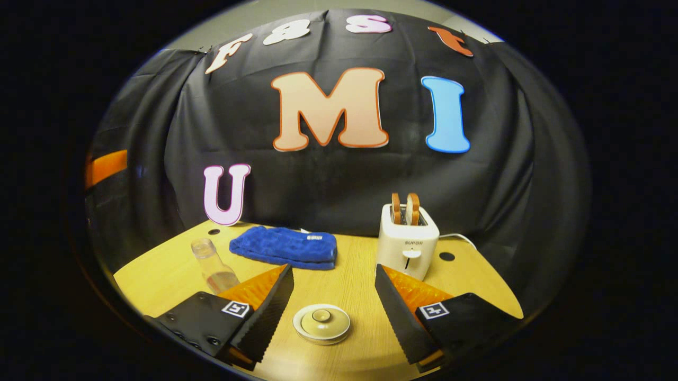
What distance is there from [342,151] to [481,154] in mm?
490

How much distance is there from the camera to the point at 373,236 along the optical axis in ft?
1.988

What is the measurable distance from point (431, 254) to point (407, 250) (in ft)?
0.184

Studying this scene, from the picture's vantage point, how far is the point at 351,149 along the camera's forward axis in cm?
53.4

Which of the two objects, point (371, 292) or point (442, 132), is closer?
point (371, 292)

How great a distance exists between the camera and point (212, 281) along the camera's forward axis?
0.166 meters

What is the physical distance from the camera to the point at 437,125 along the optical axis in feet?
1.451

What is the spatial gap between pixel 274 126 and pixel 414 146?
48.9 centimetres

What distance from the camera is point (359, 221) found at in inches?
23.65

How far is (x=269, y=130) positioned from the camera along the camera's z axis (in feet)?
1.761

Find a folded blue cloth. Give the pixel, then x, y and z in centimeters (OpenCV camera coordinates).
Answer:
[286, 246], at (-16.1, 17.6, 47.7)

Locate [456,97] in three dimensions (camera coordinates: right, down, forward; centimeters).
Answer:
(40.8, -38.9, 38.6)

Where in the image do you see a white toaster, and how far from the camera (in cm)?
[408,241], 29.7 cm

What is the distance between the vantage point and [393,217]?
390 mm

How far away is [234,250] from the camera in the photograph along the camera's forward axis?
1.431 feet

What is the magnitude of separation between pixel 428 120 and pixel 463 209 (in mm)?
364

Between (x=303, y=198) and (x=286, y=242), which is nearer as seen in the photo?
(x=286, y=242)

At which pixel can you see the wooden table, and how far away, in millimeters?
[349, 286], 352 millimeters

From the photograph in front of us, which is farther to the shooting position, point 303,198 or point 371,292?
point 303,198

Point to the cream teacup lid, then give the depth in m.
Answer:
[321, 323], 0.198 m

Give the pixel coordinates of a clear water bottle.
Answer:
[212,264]

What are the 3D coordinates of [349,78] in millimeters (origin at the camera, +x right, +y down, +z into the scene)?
(33, -445, 441)
